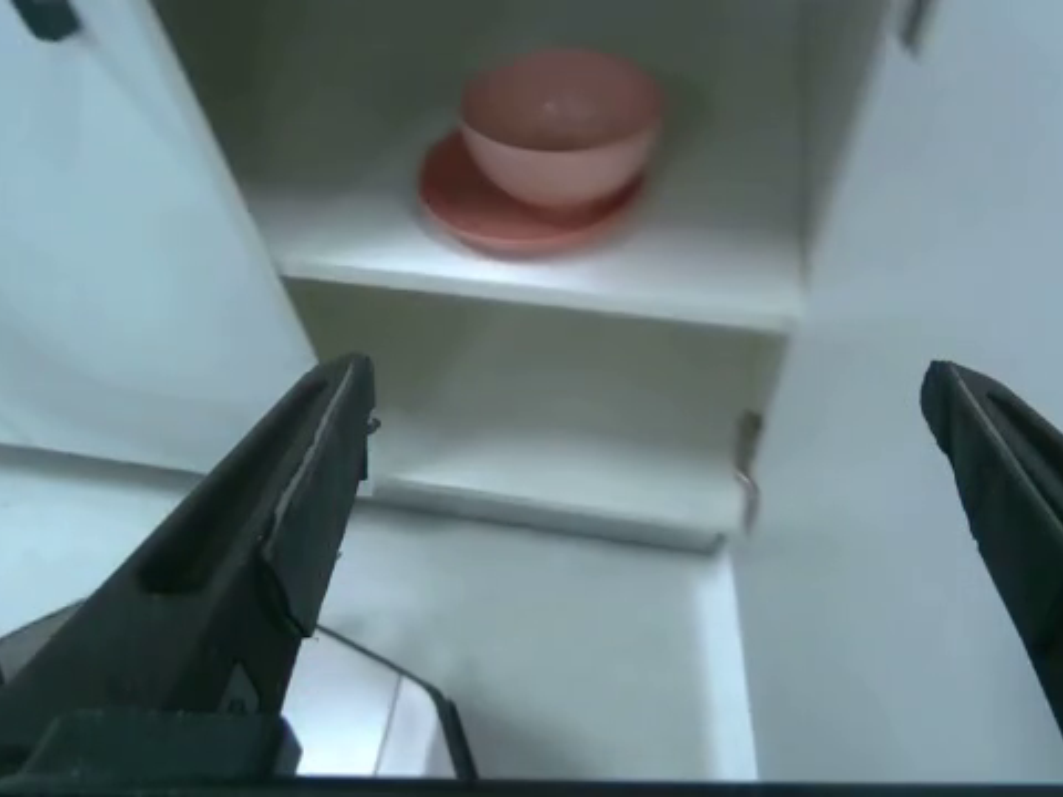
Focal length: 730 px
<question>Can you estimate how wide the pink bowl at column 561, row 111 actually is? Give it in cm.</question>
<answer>Roughly 14.8 cm.</answer>
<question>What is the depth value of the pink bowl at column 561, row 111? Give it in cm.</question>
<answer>About 56.1 cm.</answer>
